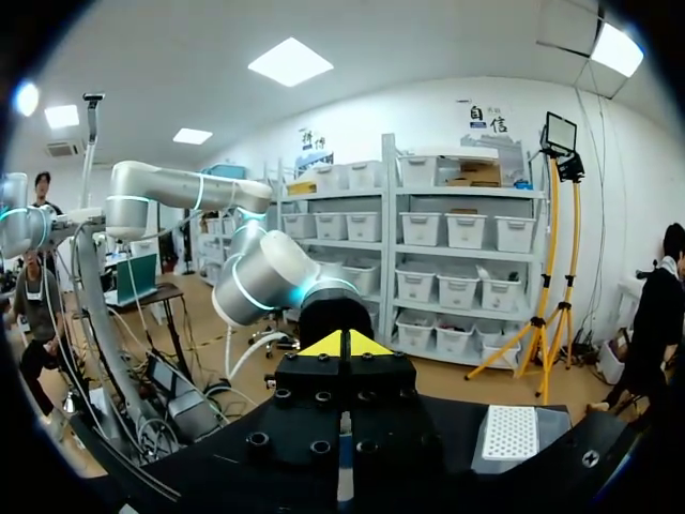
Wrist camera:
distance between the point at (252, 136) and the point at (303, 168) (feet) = 5
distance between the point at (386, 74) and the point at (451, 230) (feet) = 6
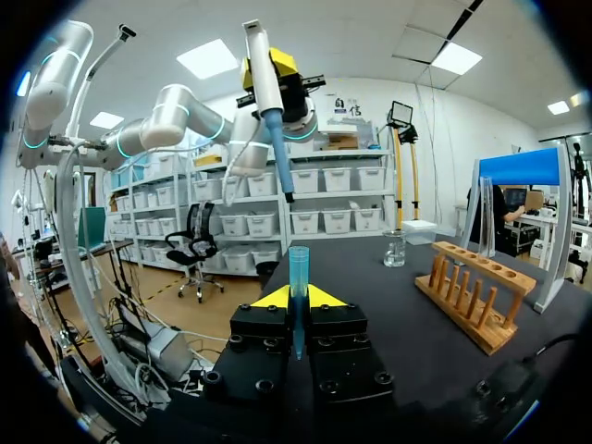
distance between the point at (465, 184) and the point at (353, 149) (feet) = 6
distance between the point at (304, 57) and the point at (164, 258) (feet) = 11
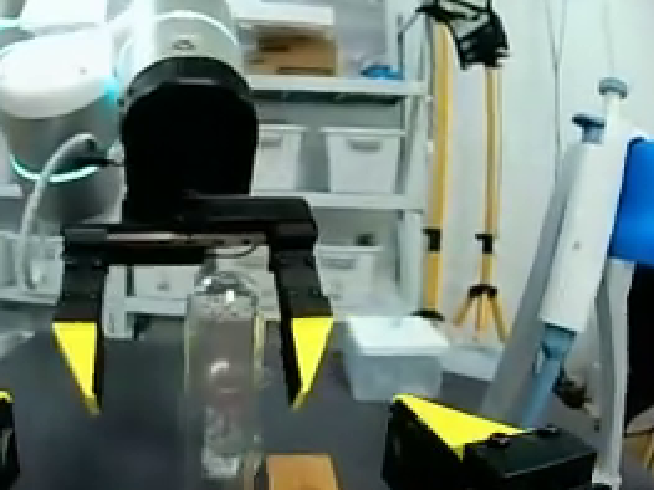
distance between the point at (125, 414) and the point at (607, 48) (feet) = 10
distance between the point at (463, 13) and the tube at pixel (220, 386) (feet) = 6
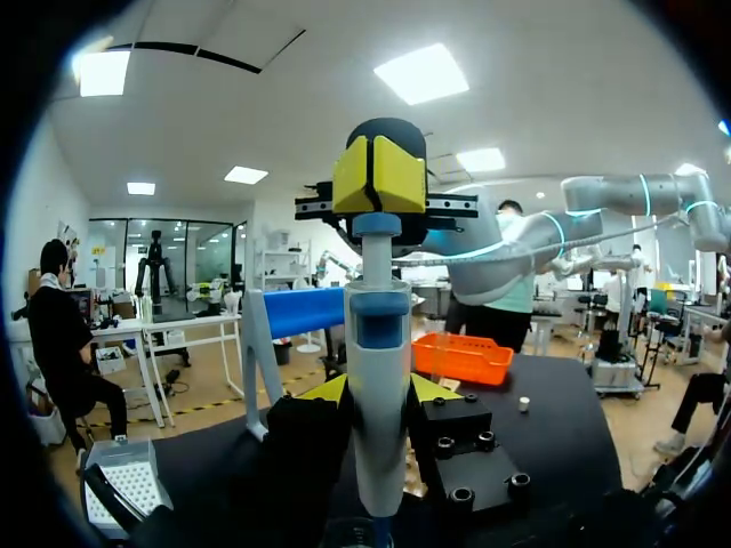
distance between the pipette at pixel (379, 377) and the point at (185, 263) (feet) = 20
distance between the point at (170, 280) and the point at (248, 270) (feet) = 8
